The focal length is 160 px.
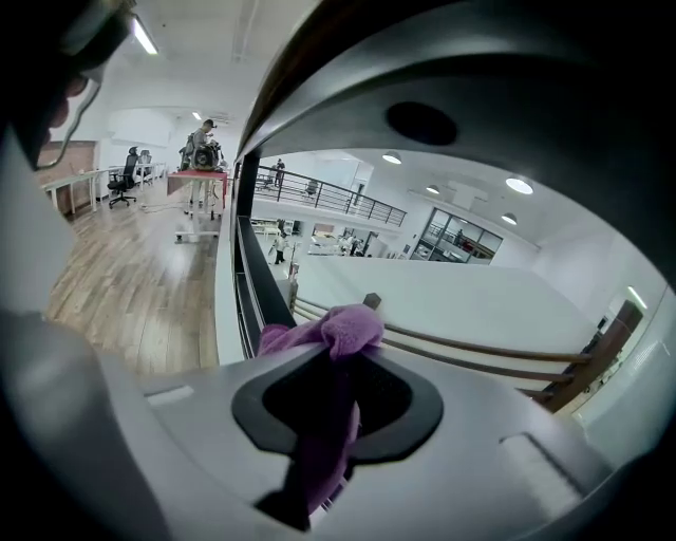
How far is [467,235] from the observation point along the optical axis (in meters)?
5.467

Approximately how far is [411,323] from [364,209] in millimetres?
5329

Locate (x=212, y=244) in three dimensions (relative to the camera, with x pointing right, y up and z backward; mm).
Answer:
(-1450, 239, -1487)

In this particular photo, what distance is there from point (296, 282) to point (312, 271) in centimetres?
94.4

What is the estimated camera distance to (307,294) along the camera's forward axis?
3.183 meters

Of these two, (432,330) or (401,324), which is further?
(401,324)

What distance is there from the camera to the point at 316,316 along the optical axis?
2.802m

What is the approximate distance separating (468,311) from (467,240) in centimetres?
621.2

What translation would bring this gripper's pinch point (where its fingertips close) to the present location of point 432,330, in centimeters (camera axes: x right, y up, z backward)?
(85.5, -54.9, -119.7)

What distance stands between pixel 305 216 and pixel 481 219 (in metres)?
6.095

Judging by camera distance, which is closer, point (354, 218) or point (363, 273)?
point (363, 273)

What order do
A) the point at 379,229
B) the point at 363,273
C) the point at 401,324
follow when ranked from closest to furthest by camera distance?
the point at 401,324 → the point at 363,273 → the point at 379,229

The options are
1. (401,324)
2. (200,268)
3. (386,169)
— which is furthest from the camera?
(386,169)

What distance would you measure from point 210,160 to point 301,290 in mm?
2864

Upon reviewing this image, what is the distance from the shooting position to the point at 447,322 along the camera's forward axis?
1204 mm

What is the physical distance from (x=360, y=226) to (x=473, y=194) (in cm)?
406.1

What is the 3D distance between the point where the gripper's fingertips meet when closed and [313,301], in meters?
3.036

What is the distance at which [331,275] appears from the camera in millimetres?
2566

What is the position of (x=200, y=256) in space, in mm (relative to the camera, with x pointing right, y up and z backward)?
(-1402, 96, -1261)

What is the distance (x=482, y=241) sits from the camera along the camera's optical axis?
5001mm

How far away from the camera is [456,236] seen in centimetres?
583.4

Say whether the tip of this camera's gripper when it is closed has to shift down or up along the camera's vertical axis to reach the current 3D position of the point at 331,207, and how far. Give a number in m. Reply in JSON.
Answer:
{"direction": "up", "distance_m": 2.055}

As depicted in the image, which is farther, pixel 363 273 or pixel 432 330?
pixel 363 273

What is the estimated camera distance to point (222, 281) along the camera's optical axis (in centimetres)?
103.5

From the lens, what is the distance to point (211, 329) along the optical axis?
75.8 cm

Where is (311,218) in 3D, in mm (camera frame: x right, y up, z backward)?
(-929, 1447, -4636)

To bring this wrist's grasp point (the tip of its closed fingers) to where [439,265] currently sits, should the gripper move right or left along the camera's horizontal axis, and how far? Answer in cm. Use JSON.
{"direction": "right", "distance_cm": 89.2}
